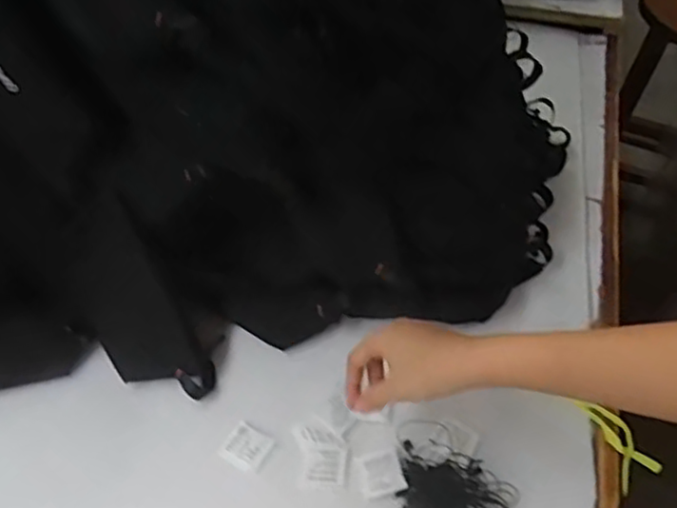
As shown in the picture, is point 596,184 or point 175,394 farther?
point 596,184

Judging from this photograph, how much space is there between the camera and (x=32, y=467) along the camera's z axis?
0.627 m

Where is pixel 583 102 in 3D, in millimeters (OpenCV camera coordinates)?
(332, -206, 898)

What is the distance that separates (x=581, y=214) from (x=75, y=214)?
1.846ft

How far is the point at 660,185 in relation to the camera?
1.533 m

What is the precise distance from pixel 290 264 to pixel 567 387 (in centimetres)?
29.9

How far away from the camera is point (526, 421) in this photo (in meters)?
0.637

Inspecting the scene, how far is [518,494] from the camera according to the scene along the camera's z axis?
0.588m

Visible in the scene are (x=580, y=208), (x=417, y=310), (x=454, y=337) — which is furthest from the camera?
(x=580, y=208)

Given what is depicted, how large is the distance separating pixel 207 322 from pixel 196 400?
3.27 inches

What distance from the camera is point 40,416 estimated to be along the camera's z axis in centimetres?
65.0

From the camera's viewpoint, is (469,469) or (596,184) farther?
(596,184)

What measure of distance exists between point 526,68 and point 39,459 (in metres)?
0.643

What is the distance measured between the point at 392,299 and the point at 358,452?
149 millimetres

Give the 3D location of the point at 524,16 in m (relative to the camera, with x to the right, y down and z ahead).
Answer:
(0.274, -0.350, 0.976)

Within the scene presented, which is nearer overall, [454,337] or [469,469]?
[454,337]

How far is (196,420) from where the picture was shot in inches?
24.99

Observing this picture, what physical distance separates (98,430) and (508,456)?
1.284 feet

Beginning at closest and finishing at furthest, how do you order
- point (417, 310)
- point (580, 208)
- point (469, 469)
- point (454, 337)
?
1. point (454, 337)
2. point (469, 469)
3. point (417, 310)
4. point (580, 208)

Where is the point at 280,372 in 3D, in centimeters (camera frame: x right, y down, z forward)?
(-5.9, 11.9, 66.7)

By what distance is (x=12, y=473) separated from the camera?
62.5 centimetres

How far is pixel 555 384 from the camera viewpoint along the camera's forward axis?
17.75 inches

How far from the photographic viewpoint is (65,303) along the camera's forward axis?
650 mm
